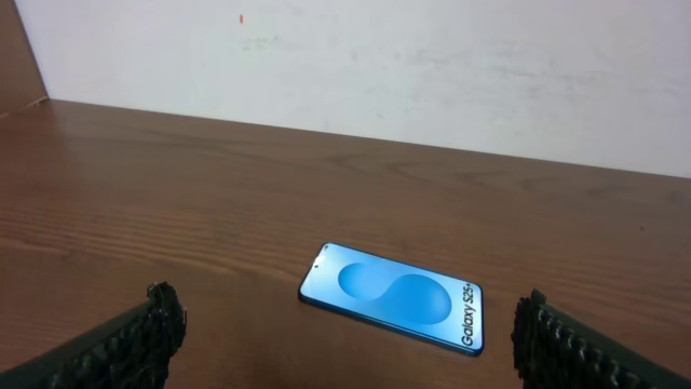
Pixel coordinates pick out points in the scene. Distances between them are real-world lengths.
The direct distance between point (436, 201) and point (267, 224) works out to 221 mm.
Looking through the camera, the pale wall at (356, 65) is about 556 mm away.
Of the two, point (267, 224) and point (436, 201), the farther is point (436, 201).
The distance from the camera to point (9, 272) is 295 mm.
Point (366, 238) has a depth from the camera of 385 mm.
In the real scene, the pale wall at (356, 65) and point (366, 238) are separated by 306 mm, point to point.
